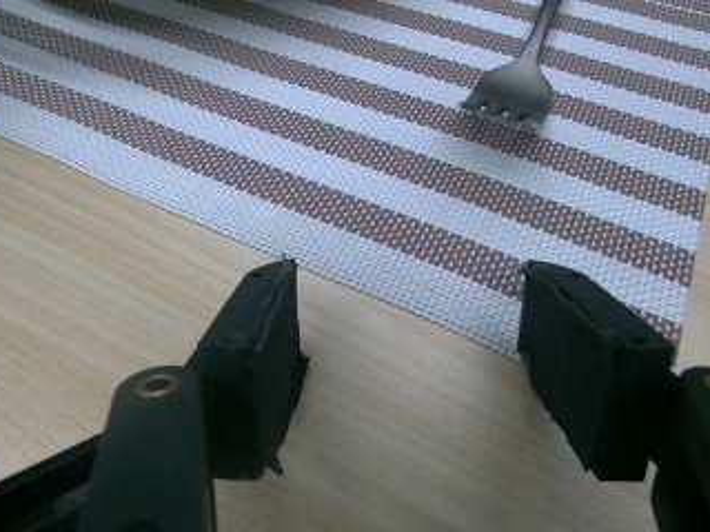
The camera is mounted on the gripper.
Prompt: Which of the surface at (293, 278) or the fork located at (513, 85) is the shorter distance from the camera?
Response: surface at (293, 278)

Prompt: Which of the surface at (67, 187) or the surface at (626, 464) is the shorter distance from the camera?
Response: surface at (626, 464)

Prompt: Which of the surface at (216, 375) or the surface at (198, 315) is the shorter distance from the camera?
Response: surface at (216, 375)

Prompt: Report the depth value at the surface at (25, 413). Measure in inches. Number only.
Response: 4.2

